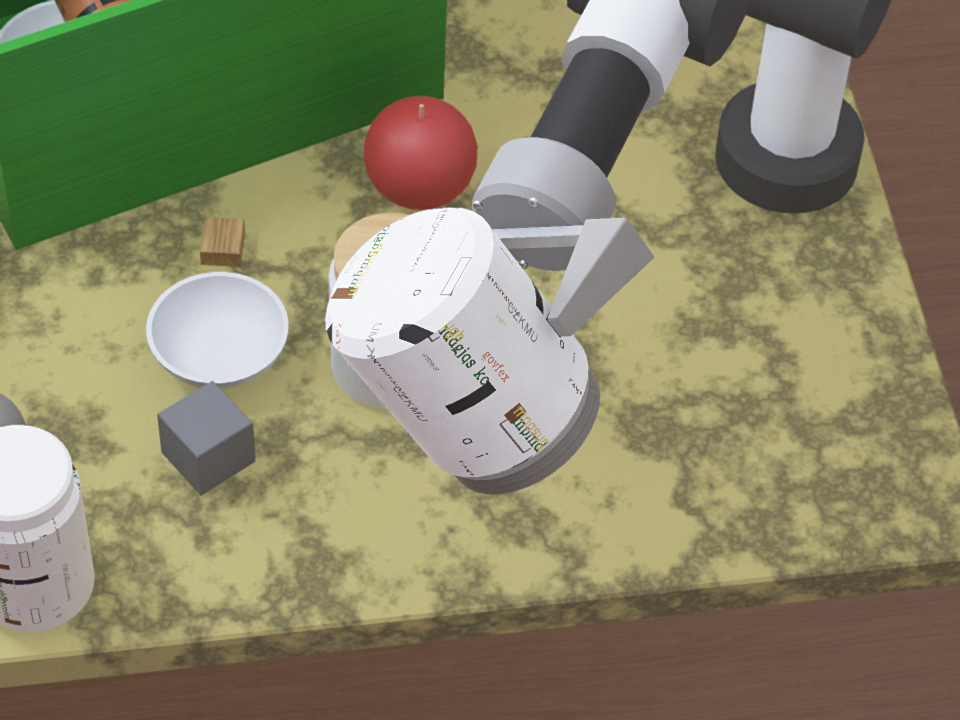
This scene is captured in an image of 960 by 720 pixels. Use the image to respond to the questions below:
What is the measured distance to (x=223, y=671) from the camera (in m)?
2.186

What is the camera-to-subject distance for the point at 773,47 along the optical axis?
1578 mm

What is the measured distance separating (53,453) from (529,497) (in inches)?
11.43

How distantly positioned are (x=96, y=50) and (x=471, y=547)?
0.365m

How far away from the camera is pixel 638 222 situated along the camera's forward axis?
1.646 meters

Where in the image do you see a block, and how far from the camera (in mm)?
[222, 242], 1606 mm

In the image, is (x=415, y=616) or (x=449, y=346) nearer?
(x=449, y=346)

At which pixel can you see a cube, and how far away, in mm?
[206,437], 1483 mm

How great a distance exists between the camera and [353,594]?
1469mm

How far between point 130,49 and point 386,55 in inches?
7.36

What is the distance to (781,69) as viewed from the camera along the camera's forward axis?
1.583 meters

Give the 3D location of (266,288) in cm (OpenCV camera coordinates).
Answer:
(-13.0, -4.3, 156.9)

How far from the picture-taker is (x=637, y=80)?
124.7cm

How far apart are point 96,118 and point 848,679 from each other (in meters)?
0.938

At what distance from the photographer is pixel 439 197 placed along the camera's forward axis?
1614 mm

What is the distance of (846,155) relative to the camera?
5.379 ft

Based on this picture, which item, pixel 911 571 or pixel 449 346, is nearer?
pixel 449 346

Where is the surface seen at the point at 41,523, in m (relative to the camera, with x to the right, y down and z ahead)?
(-0.232, 0.087, 1.368)

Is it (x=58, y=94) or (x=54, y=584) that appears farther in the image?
(x=58, y=94)
